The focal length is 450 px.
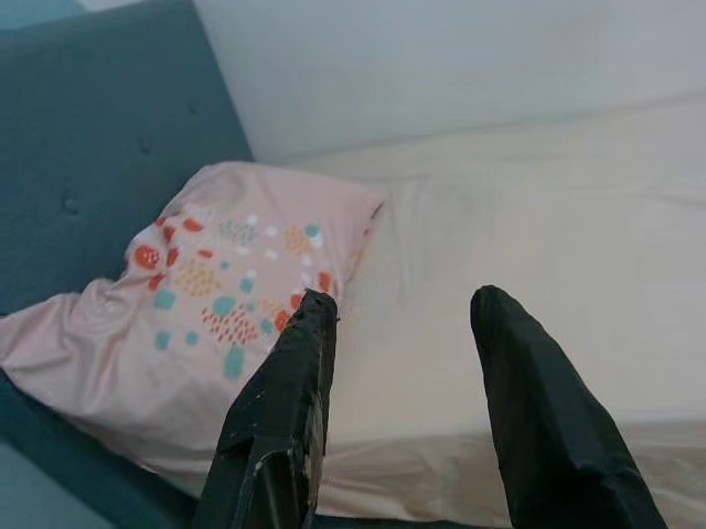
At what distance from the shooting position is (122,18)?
782 millimetres

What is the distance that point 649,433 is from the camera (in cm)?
48.9

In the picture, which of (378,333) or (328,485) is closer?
(328,485)

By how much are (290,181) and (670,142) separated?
2.521ft

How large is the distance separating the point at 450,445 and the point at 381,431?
0.276ft

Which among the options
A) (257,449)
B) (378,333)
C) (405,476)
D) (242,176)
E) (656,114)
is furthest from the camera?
(656,114)

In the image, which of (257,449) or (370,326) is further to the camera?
(370,326)

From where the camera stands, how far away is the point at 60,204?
59.8 cm

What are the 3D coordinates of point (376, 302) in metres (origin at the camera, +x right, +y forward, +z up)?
(0.031, 0.736, -0.062)

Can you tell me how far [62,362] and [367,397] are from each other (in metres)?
0.361

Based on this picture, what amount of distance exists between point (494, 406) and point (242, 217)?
0.667 metres

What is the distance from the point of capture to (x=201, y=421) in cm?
52.4

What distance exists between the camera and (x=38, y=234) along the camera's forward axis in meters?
0.560

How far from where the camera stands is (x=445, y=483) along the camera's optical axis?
557mm

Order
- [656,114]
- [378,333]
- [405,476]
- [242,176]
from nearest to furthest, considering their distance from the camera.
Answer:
[405,476], [378,333], [242,176], [656,114]

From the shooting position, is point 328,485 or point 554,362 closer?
point 554,362

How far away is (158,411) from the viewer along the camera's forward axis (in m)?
0.508

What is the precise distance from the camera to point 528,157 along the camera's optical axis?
0.982 metres

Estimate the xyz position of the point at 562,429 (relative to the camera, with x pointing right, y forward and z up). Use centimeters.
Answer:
(2.9, 6.4, -2.3)

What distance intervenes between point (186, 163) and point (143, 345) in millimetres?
494

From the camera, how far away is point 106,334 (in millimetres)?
526

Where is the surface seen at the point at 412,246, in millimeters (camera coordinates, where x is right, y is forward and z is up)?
(98, 825, 32)

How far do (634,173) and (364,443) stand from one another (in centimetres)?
72.2
